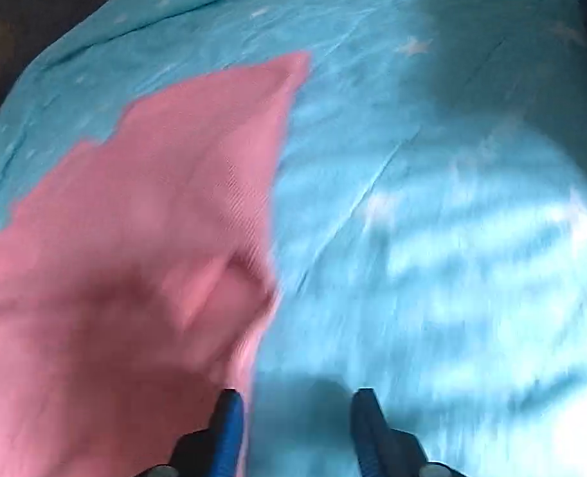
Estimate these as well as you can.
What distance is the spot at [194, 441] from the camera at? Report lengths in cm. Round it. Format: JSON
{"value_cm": 8}
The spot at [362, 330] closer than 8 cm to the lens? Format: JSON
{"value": false}
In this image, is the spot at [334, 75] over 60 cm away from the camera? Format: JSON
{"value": false}
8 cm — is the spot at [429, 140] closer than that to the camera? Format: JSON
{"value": false}
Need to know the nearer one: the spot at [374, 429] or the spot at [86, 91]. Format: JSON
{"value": "spot at [374, 429]"}
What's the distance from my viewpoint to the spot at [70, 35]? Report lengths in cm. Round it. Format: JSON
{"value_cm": 77}
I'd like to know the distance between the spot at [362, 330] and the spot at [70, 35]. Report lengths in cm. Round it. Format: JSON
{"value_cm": 102}
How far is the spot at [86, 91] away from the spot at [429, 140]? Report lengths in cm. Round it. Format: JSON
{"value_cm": 75}
